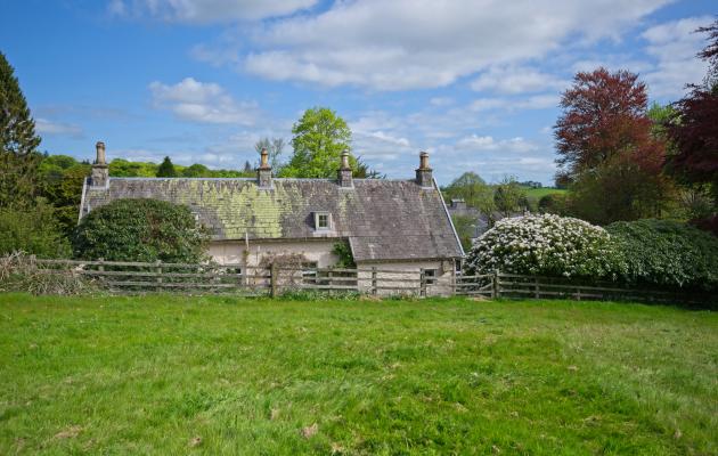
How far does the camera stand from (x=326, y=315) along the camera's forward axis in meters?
14.3

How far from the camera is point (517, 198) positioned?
59.0 metres

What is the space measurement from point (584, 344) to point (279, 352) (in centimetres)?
582

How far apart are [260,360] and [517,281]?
16709 mm

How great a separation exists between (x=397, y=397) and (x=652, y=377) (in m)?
4.12

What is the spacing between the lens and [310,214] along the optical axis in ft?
94.5

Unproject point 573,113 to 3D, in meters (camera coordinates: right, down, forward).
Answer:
(15.71, -8.38, 38.00)

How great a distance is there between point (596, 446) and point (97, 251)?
19.1m

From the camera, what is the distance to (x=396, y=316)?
48.3 feet

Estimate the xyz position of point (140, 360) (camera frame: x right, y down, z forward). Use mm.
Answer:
(-3472, 2112, 8266)

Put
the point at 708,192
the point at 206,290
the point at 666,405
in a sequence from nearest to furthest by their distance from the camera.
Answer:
the point at 666,405 < the point at 206,290 < the point at 708,192

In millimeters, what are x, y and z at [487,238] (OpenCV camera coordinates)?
(5988, 506, 24266)

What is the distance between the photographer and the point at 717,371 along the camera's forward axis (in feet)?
27.9

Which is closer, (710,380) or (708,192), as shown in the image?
(710,380)

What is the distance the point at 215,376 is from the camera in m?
7.43

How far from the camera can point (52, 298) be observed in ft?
51.5

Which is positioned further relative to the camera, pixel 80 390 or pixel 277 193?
pixel 277 193

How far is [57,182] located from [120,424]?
41.8m

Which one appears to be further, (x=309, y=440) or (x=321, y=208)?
(x=321, y=208)

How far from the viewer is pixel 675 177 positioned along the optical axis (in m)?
25.6

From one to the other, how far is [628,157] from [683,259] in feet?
34.7

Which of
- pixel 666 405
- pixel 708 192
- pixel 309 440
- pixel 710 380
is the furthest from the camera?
pixel 708 192

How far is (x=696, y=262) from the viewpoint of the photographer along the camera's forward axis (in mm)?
22516
